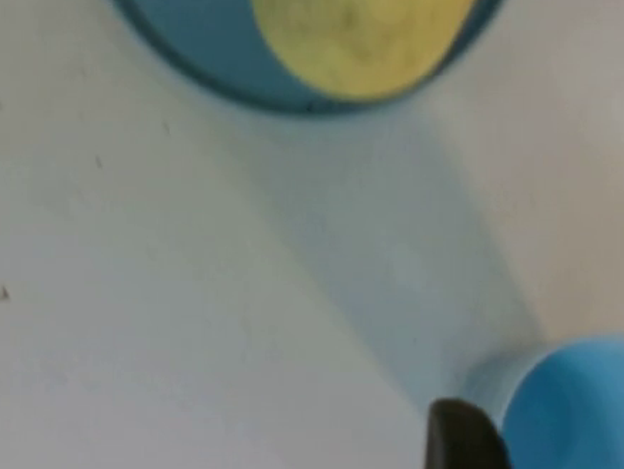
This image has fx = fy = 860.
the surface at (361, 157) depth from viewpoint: 14 inches
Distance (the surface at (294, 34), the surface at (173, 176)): 4 inches
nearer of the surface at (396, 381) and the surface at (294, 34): the surface at (294, 34)
